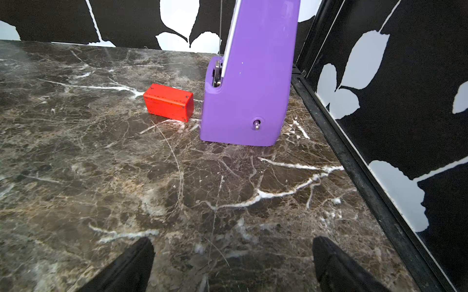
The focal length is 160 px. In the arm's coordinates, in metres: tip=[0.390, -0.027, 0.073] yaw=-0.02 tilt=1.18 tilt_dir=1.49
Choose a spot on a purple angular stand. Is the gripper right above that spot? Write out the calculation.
Purple angular stand: pixel (251, 96)
Where the gripper would land: (223, 262)
Gap right in the picture: about 0.018 m
Gap up in the picture: about 0.130 m
Picture right, in the arm's axes = (cos(yaw), sin(yaw)) = (cos(-0.02), sin(-0.02)) = (1.000, -0.020)
Picture up, in the arm's axes = (-sin(yaw), cos(yaw)) = (0.020, 1.000)
Move = gap right * picture right + gap up * picture up = 0.018 * (1.000, -0.020) + 0.130 * (0.020, 1.000) = (0.021, 0.130) m
New position = tip + move = (0.390, -0.027) + (0.021, 0.130) = (0.411, 0.103) m
Length of the move = sqrt(0.021^2 + 0.130^2) = 0.132 m
Lined up (within 0.02 m)? 0.132 >= 0.02, so no
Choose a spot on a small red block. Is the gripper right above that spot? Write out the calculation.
Small red block: pixel (169, 102)
Where the gripper would land: (223, 262)
Gap right in the picture: about -0.078 m
Gap up in the picture: about 0.159 m
Picture right, in the arm's axes = (cos(yaw), sin(yaw)) = (cos(-0.02), sin(-0.02)) = (1.000, -0.020)
Picture up, in the arm's axes = (-sin(yaw), cos(yaw)) = (0.020, 1.000)
Move = gap right * picture right + gap up * picture up = -0.078 * (1.000, -0.020) + 0.159 * (0.020, 1.000) = (-0.075, 0.161) m
New position = tip + move = (0.390, -0.027) + (-0.075, 0.161) = (0.315, 0.134) m
Length of the move = sqrt((-0.075)^2 + 0.161^2) = 0.178 m
Lined up (within 0.02 m)? 0.178 >= 0.02, so no
